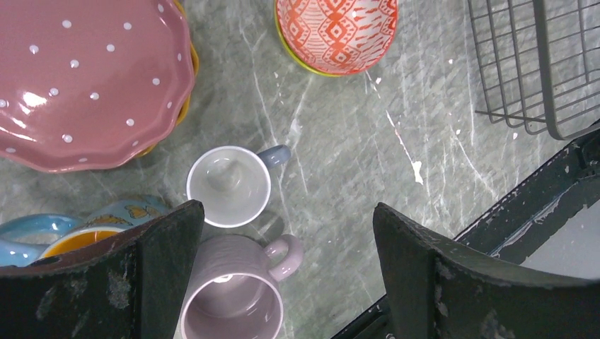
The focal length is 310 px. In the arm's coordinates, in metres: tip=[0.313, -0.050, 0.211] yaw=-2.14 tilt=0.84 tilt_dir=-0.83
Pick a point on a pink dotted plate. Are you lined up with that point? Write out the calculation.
Pink dotted plate: at (96, 70)
Going straight down, the gripper lands at: (248, 175)
Error right in the image ≈ -0.132 m
Error up in the image ≈ 0.093 m
Image right, in the arm's axes = (cos(yaw), sin(yaw)) = (cos(-2.14), sin(-2.14)) = (-0.539, -0.842)
Image up, in the arm's axes = (-sin(yaw), cos(yaw)) = (0.842, -0.539)
Move = error right · image right + error up · image up = -0.132 · (-0.539, -0.842) + 0.093 · (0.842, -0.539) = (0.149, 0.061) m
Target = tip + move = (0.313, -0.050) + (0.149, 0.061) = (0.462, 0.011) m
Length of the move = √(0.149² + 0.061²) = 0.161 m
Lined up (within 0.02 m)? 0.161 ≥ 0.02, so no
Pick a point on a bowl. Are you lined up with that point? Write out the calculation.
Bowl: at (338, 32)
Going straight down, the gripper lands at: (248, 175)
Error right in the image ≈ 0.097 m
Error up in the image ≈ 0.151 m
Image right, in the arm's axes = (cos(yaw), sin(yaw)) = (cos(-2.14), sin(-2.14)) = (-0.539, -0.842)
Image up, in the arm's axes = (-sin(yaw), cos(yaw)) = (0.842, -0.539)
Move = error right · image right + error up · image up = 0.097 · (-0.539, -0.842) + 0.151 · (0.842, -0.539) = (0.075, -0.163) m
Target = tip + move = (0.313, -0.050) + (0.075, -0.163) = (0.388, -0.213) m
Length of the move = √(0.075² + (-0.163)²) = 0.179 m
Lined up (within 0.02 m)? 0.179 ≥ 0.02, so no
